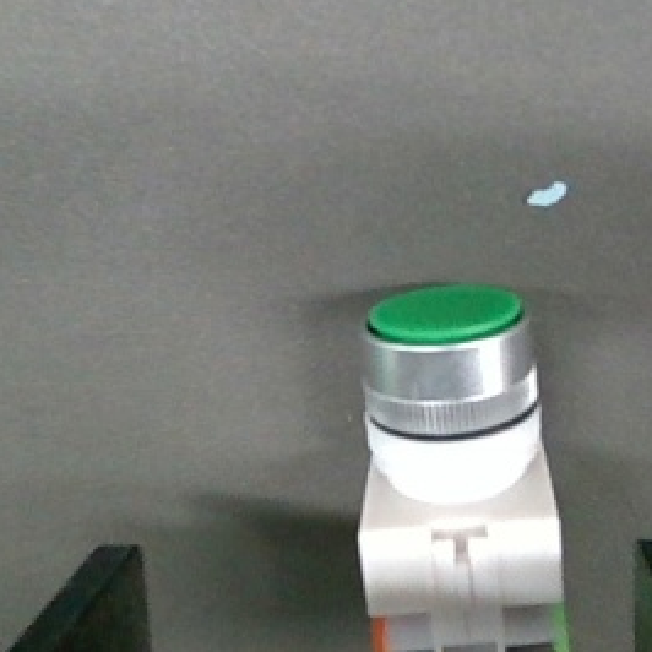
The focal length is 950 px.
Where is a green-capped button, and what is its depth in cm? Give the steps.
Position in the image: (432, 317)
Endpoints: (371, 314), (520, 314)
Apparent span = 520 − 371 = 149 px
Actual span ≈ 2.4 cm
Depth = focal length × actual span / apparent span = 950 × 2.4 / 149 = 15.3 cm
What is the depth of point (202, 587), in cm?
18.2
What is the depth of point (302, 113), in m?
0.159
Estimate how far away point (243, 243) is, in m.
0.164
